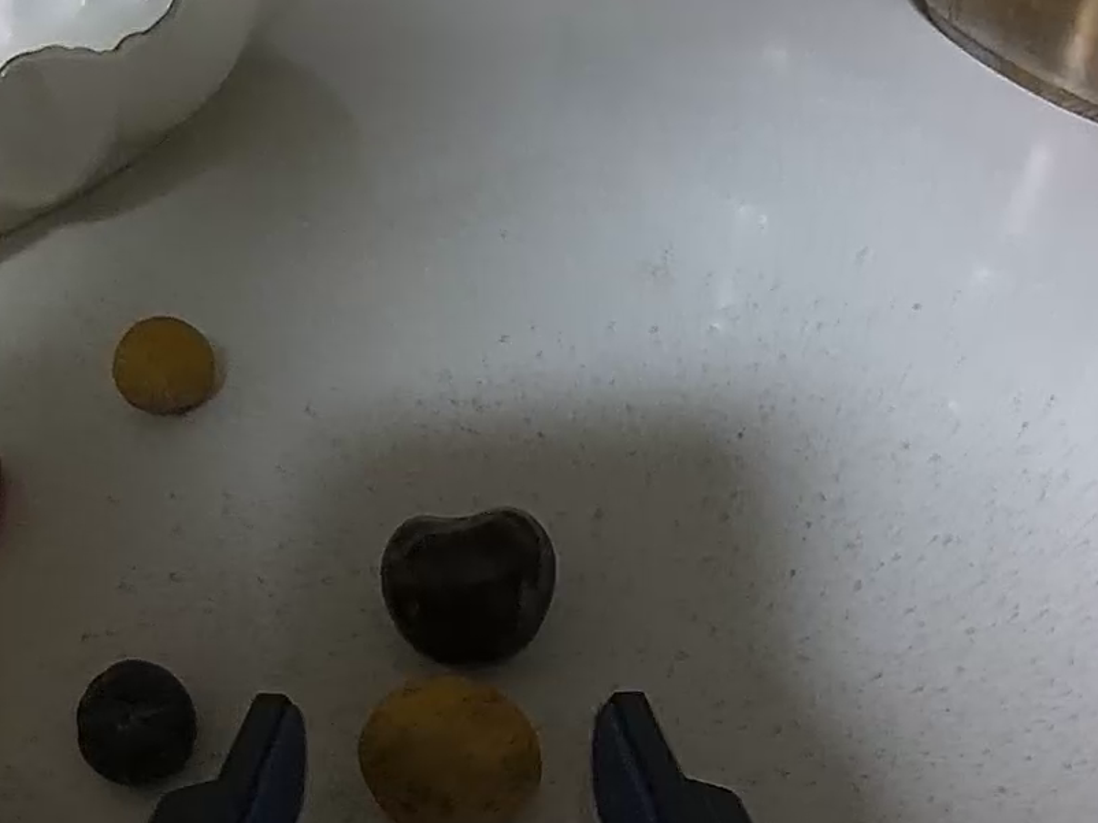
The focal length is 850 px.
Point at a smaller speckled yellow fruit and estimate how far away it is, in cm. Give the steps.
Location: (447, 746)
Endpoints: (359, 756), (540, 756)
Span in the image = 540 - 359 = 181 px
Real span ~ 2.8 cm
Distance from the camera = focal length * real span / span in the image = 850 * 2.8 / 181 = 13.1 cm
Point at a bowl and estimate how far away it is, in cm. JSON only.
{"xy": [36, 18], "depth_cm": 32.7}
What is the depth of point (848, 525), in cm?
15.9
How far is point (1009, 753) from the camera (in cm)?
12.7
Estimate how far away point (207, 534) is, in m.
0.169
